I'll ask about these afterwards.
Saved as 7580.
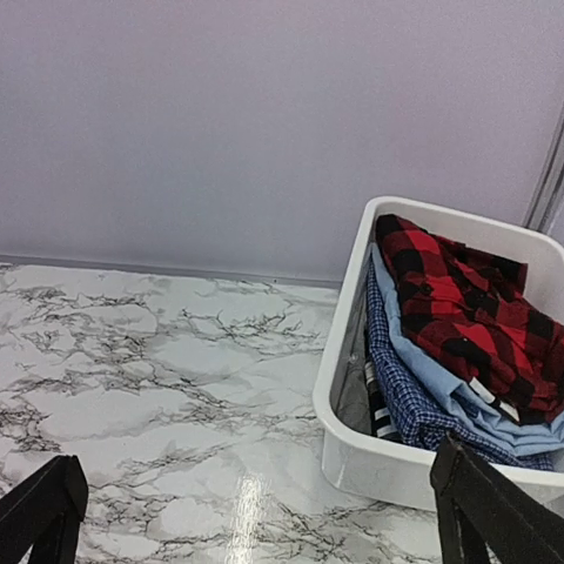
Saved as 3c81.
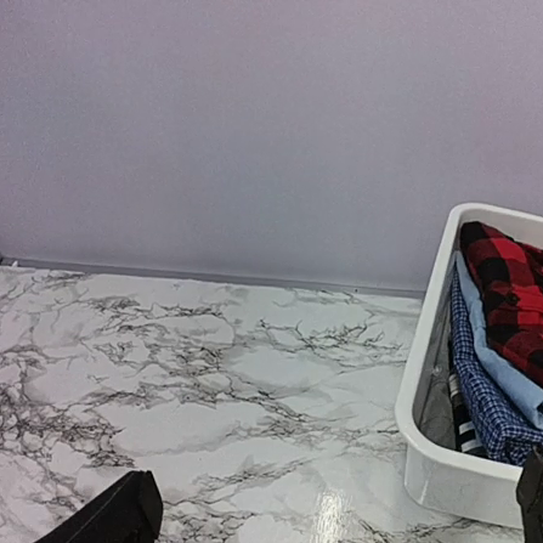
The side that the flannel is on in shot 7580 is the right.
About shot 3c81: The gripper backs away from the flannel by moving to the left.
